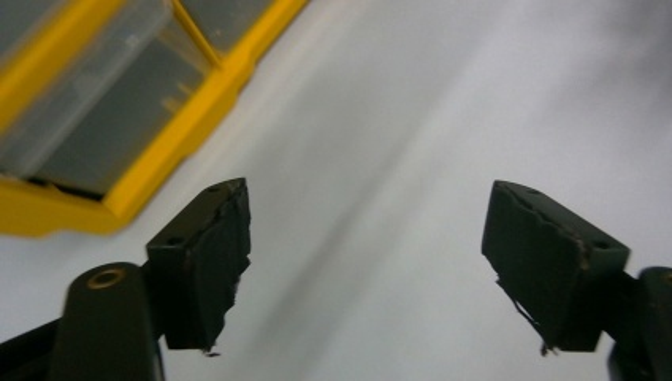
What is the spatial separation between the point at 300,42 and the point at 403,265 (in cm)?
18.5

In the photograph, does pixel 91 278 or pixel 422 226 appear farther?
pixel 422 226

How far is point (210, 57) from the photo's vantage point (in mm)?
224

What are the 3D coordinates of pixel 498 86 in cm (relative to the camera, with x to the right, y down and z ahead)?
(11.9, -7.5, 24.7)

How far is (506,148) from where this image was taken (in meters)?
0.236

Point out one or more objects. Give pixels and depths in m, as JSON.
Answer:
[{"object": "yellow organizer", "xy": [119, 103], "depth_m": 0.188}]

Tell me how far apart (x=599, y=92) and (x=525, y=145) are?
0.220ft

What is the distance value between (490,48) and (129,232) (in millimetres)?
295

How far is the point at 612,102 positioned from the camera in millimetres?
237

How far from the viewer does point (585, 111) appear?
0.237m

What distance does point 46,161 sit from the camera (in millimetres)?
172

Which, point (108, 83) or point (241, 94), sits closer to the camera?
point (108, 83)

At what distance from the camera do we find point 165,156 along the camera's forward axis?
0.751 feet

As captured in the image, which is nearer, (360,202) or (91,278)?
(91,278)

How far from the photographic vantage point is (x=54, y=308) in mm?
233

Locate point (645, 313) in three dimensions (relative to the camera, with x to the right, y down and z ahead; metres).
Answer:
(0.054, 0.021, 0.059)

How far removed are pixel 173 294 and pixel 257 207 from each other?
0.568 feet

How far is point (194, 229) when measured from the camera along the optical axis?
0.238 ft
